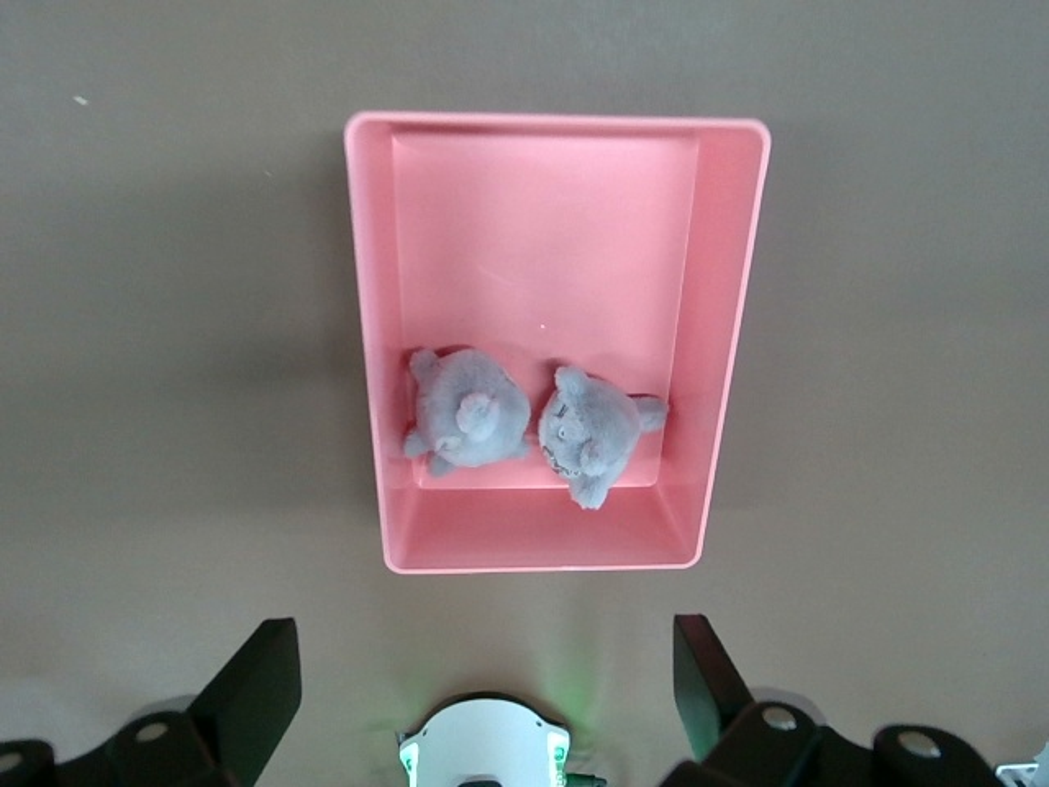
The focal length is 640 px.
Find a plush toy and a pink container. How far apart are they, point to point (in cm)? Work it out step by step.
Plush toy: at (592, 425), depth ~ 46.7 cm
Pink container: at (541, 241), depth ~ 47.6 cm
Gap across the image ~ 14.2 cm
Depth gap = 47.6 - 46.7 = 0.9 cm
Distance = sqrt(gap across the image**2 + depth gap**2) = sqrt(14.2**2 + 0.9**2) = 14.2 cm
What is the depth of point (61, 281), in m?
0.47
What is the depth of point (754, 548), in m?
0.61
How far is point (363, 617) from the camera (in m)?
0.63
